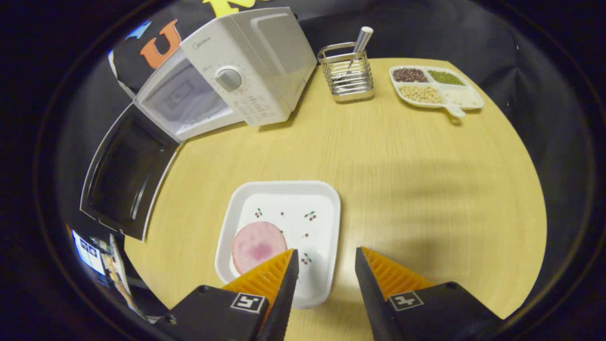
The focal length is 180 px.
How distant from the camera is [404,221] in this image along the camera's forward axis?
15.2cm

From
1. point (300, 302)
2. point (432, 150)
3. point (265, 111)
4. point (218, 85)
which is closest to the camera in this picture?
point (300, 302)

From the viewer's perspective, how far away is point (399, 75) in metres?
0.26

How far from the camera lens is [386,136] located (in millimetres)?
218

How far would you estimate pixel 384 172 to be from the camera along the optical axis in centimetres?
19.1

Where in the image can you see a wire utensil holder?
(346, 77)

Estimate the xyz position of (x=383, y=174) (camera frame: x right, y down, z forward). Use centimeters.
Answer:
(9.2, 0.5, 19.1)

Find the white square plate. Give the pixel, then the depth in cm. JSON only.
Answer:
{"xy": [317, 200], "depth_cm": 20.4}

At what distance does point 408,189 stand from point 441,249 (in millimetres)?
84

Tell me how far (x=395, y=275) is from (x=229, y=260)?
202mm

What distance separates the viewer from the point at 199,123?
1.288 ft

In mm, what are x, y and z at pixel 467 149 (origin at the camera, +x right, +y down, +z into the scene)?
(209, -37, 156)

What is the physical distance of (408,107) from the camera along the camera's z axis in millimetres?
231

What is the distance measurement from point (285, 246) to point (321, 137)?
17.7 cm

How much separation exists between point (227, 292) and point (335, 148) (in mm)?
218

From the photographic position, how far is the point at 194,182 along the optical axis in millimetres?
331

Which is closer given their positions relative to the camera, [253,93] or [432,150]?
[432,150]

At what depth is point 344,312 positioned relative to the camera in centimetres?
12.0

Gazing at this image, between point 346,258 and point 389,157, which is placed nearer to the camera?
point 346,258
